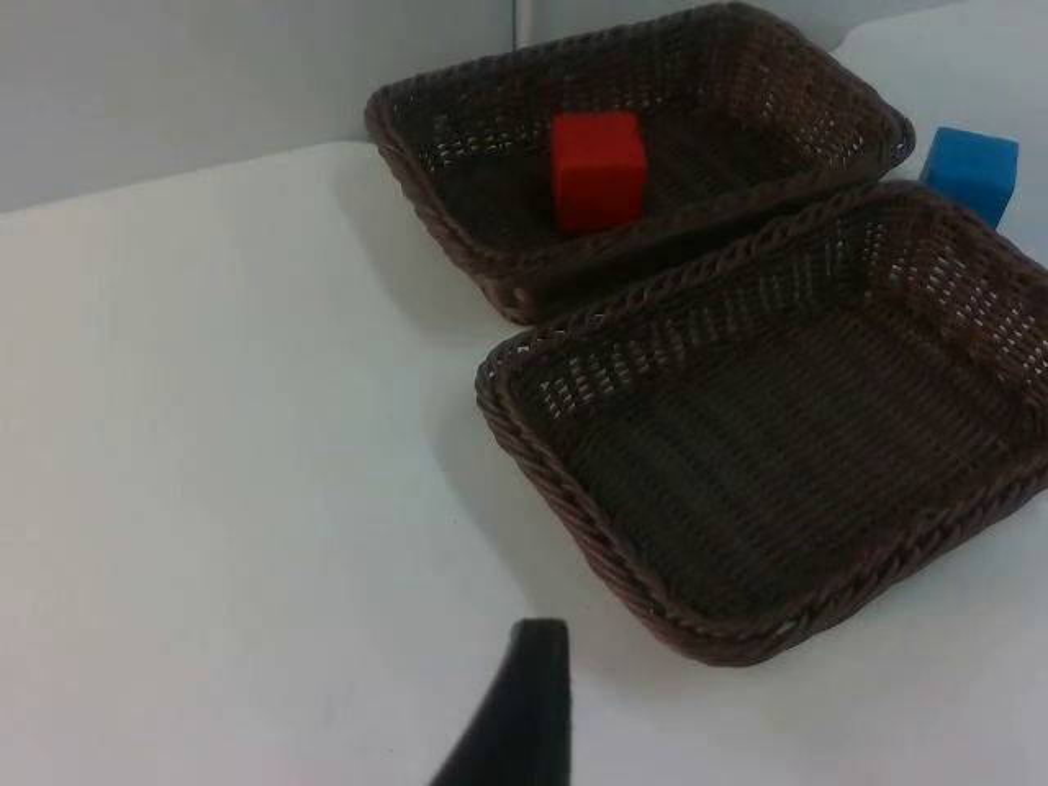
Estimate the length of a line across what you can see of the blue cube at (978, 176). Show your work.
Real span ≈ 5.1 cm
Endpoints: (928, 158), (1014, 189)
Span in the image = √((1014 − 928)² + (189 − 158)²) = 91 px
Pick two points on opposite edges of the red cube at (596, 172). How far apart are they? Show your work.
Real span ≈ 5.4 cm
Endpoints: (553, 174), (648, 170)
Span in the image = √((648 − 553)² + (174 − 170)²) = 95 px
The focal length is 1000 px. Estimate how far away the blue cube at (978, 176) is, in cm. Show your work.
Depth = focal length × real span / span in the image = 1000 × 5.1 / 91 = 56.0 cm
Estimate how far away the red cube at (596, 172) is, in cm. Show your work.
Depth = focal length × real span / span in the image = 1000 × 5.4 / 95 = 56.8 cm
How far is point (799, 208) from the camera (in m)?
0.561
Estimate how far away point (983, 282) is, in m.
0.535
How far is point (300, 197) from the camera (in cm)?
65.6
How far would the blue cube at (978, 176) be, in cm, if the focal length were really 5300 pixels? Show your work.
Depth = focal length × real span / span in the image = 5300 × 5.1 / 91 = 297.0 cm
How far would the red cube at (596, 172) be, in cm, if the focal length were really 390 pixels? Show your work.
Depth = focal length × real span / span in the image = 390 × 5.4 / 95 = 22.2 cm
